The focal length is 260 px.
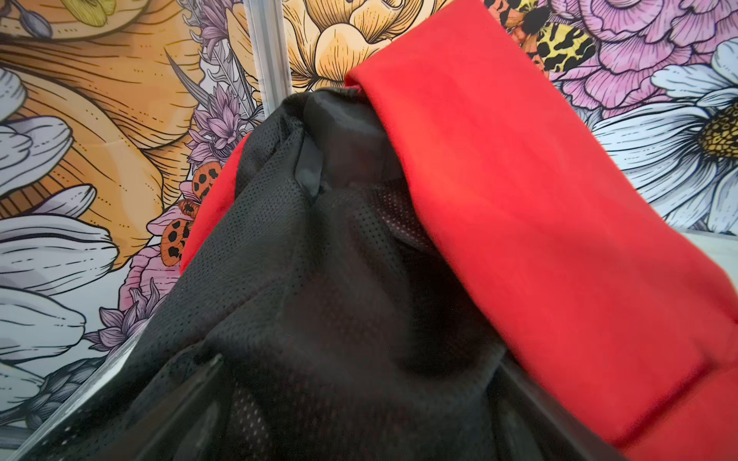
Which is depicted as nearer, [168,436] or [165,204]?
[168,436]

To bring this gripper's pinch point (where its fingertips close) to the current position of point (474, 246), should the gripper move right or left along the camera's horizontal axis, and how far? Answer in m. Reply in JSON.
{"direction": "right", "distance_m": 0.045}

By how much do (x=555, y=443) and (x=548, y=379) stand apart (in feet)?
0.08

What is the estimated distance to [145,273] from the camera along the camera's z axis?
11.32 inches

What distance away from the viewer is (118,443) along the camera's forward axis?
60 mm

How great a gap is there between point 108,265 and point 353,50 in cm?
39.3

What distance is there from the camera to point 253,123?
0.42 m

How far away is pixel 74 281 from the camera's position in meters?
0.23

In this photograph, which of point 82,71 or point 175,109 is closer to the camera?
point 82,71

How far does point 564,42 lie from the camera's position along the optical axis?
31.8 centimetres

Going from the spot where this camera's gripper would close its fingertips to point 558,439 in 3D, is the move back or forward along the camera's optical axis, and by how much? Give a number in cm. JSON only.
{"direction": "back", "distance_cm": 3.2}

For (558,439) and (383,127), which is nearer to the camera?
(558,439)

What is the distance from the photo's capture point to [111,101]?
23.2cm

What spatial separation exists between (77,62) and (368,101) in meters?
0.24

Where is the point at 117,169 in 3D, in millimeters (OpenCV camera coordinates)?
(-230, -47, 245)

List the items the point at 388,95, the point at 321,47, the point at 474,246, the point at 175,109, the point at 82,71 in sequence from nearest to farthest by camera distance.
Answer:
the point at 474,246 → the point at 388,95 → the point at 82,71 → the point at 175,109 → the point at 321,47

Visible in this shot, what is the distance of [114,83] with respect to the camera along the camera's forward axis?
0.23 m

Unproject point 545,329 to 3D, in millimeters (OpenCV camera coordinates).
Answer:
(62, 33, 87)

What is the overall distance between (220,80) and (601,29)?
1.546ft

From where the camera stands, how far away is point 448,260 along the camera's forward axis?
0.334 ft

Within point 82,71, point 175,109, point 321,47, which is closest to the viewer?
point 82,71

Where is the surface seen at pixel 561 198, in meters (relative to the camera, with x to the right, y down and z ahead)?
(0.087, -0.010, 0.112)

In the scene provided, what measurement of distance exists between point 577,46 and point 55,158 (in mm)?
541

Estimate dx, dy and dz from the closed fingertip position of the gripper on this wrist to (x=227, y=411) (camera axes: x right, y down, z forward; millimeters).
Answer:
(-42, 6, -10)

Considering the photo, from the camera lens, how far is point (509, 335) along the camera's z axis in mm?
88

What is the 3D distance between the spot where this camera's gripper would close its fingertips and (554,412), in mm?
58

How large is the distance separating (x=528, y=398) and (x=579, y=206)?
0.08 meters
